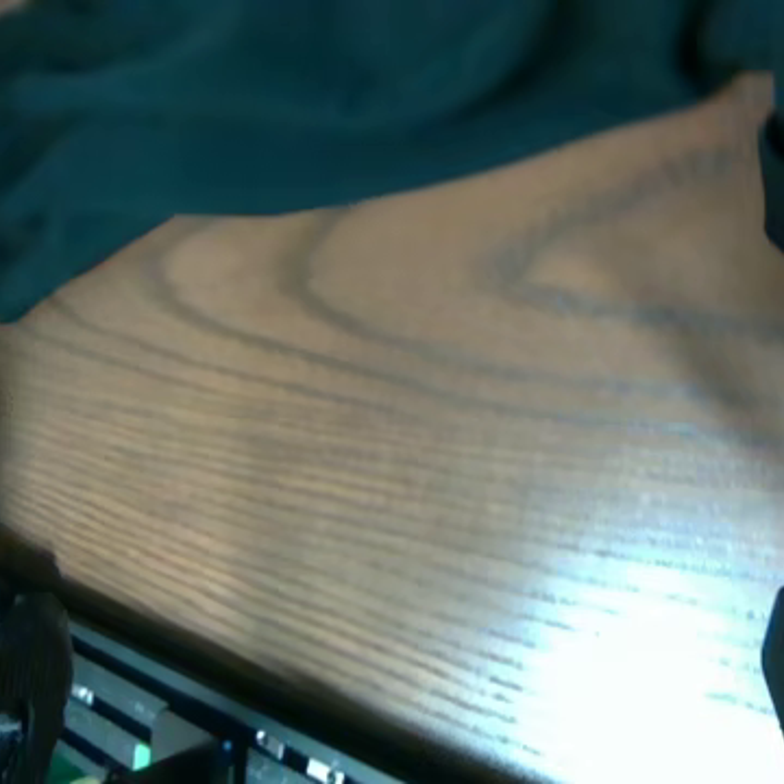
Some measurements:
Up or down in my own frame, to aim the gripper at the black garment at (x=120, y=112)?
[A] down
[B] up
B
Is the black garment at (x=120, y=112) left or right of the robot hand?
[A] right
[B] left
B
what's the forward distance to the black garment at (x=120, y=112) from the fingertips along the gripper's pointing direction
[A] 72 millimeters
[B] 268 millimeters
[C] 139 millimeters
B
